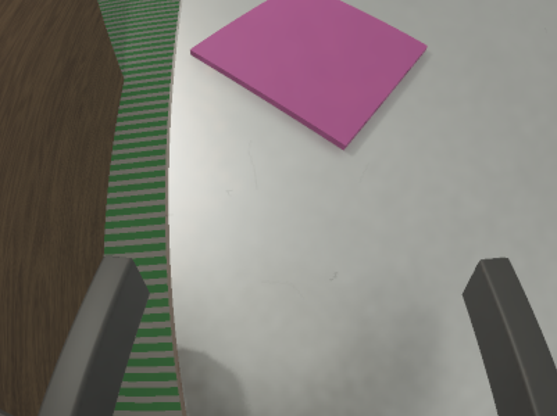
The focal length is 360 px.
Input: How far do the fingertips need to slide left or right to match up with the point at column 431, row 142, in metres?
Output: Looks like 0.059 m to the right.
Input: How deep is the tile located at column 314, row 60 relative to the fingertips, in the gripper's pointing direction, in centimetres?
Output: Estimated 11.6 cm.
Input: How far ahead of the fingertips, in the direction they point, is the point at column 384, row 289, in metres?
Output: That'd be 0.018 m.
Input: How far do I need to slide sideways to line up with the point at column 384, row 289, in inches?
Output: About 1.1 in to the right, I think.
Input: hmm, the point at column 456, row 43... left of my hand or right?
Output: The answer is right.
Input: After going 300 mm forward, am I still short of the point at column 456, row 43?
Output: nope
